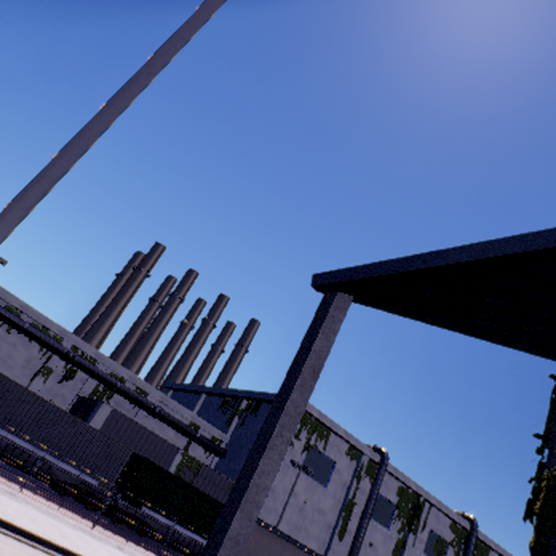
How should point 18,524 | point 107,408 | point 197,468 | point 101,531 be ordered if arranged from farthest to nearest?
point 197,468 > point 107,408 > point 101,531 > point 18,524

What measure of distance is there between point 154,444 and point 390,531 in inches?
1115

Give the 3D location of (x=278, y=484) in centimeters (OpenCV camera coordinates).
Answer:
(17, 1875, 4966)

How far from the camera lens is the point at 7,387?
3076 centimetres

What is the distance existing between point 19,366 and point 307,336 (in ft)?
157

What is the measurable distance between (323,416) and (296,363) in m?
48.1

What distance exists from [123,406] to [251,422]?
1328 centimetres

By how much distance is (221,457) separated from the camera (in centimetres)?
5606

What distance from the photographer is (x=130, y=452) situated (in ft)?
112

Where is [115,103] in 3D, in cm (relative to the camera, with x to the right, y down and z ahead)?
(-167, -183, 517)

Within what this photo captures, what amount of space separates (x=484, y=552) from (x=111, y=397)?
160 ft

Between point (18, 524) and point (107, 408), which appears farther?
point (107, 408)

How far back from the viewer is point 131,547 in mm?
28532

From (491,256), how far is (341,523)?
54.0m

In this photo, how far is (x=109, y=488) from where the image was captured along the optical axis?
33334 millimetres

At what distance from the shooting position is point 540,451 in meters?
9.31

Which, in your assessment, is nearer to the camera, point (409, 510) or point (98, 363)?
point (98, 363)

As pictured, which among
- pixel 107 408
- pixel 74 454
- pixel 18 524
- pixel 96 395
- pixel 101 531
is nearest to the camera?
pixel 18 524

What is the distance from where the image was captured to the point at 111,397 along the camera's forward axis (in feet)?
168

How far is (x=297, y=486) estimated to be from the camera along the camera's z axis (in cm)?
5086

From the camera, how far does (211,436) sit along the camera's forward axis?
56871mm

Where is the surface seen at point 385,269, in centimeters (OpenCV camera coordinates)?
(117, -12, 552)

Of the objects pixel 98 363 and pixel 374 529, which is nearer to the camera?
pixel 98 363
